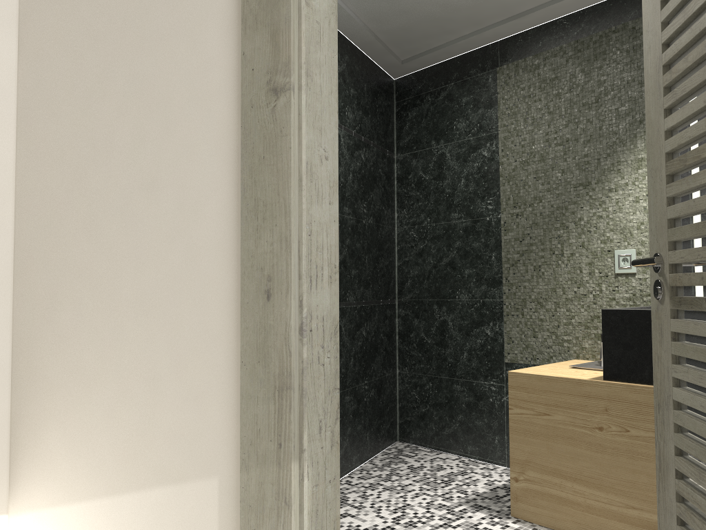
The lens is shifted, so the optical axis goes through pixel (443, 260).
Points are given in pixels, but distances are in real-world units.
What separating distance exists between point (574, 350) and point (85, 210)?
2678mm

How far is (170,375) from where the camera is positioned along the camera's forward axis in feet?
4.73

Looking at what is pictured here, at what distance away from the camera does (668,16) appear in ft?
5.78

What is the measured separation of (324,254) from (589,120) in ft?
8.49

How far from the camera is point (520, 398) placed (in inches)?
119

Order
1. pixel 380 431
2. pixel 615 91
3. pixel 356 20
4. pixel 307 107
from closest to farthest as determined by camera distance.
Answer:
pixel 307 107 → pixel 615 91 → pixel 356 20 → pixel 380 431

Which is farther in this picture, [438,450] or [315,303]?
[438,450]

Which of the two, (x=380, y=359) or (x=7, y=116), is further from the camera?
(x=380, y=359)

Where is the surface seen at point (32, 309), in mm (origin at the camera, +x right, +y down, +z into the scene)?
(-1167, 139, 1711)

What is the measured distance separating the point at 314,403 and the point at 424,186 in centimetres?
331

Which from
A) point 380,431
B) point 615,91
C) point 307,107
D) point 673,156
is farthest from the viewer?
point 380,431

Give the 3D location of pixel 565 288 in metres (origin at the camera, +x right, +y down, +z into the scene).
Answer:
(0.73, 0.16, 3.60)

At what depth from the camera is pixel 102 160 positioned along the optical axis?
1.59 metres

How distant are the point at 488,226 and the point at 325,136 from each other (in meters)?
2.75

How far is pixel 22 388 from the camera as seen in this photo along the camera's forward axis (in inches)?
67.8

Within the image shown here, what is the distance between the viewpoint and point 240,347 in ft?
4.40

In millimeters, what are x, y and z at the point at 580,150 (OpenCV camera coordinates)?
(811, -646, 3551)

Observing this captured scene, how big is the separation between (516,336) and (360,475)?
1305 mm

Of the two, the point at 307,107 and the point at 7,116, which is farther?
the point at 7,116

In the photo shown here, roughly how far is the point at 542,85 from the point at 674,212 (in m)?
2.23

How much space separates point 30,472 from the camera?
169 cm

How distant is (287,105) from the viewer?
50.6 inches

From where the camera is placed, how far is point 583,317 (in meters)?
3.51
